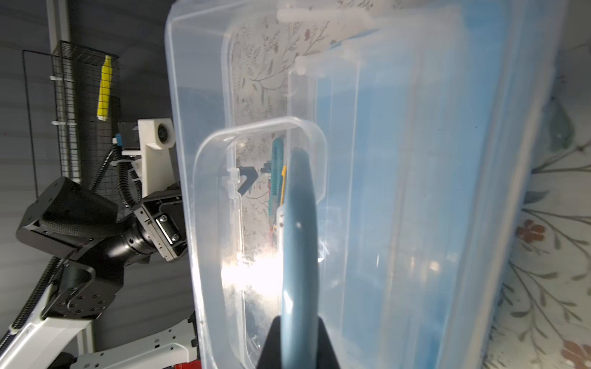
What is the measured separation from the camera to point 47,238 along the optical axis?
0.844 ft

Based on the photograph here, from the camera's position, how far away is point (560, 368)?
6.14 inches

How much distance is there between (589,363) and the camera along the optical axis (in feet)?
0.479

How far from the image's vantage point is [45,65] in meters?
0.545

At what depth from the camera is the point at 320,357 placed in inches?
2.75

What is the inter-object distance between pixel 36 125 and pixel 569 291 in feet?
2.839

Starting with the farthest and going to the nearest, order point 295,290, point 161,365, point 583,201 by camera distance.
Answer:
point 161,365 → point 583,201 → point 295,290

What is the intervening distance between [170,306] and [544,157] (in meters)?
0.929

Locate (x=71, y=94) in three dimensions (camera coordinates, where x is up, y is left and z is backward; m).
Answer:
(0.190, 0.508, -0.570)

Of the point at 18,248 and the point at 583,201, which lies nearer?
the point at 583,201

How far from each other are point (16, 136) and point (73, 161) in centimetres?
10.2

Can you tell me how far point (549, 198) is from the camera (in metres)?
0.160

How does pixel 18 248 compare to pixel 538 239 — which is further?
pixel 18 248

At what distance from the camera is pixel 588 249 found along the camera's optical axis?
0.480ft

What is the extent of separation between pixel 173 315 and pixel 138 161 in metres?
0.702

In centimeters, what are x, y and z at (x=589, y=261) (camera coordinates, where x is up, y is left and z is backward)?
(-4.5, -18.1, -14.6)

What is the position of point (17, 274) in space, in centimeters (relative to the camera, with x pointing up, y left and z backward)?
(-19.6, 63.6, -56.4)

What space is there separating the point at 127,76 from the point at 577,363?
2.820ft

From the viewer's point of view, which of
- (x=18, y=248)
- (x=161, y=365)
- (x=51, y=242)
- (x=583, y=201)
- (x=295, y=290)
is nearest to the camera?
(x=295, y=290)

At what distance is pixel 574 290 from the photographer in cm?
15.1

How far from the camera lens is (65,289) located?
11.40 inches

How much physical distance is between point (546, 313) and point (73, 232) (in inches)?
16.57
